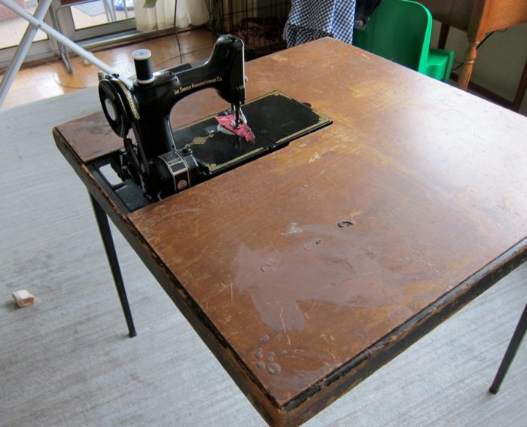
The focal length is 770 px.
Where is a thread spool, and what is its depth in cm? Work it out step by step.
Position in the image: (143, 65)
Opposite edges: (140, 49), (145, 83)
Apparent size = √((145 - 140)² + (83 - 49)²) = 34 px
Actual size ≈ 5.1 cm
Depth = focal length · actual size / apparent size = 770 · 5.1 / 34 = 115.5 cm
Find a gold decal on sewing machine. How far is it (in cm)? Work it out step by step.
Position in the image: (196, 85)
Opposite edges: (174, 92), (222, 78)
Apparent size = √((222 - 174)² + (92 - 78)²) = 50 px
Actual size ≈ 7.7 cm
Depth = focal length · actual size / apparent size = 770 · 7.7 / 50 = 118.6 cm
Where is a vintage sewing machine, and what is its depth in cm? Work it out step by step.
Position in the image: (196, 141)
Opposite edges: (117, 134), (327, 118)
Apparent size = √((327 - 117)² + (134 - 118)²) = 211 px
Actual size ≈ 32.9 cm
Depth = focal length · actual size / apparent size = 770 · 32.9 / 211 = 120.1 cm
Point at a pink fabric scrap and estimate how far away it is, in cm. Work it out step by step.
Position in the image: (236, 130)
Opposite edges: (216, 116), (254, 138)
Apparent size = √((254 - 216)² + (138 - 116)²) = 44 px
Actual size ≈ 7.3 cm
Depth = focal length · actual size / apparent size = 770 · 7.3 / 44 = 127.8 cm
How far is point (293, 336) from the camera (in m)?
0.975
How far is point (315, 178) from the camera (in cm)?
119.8
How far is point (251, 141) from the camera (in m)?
1.270
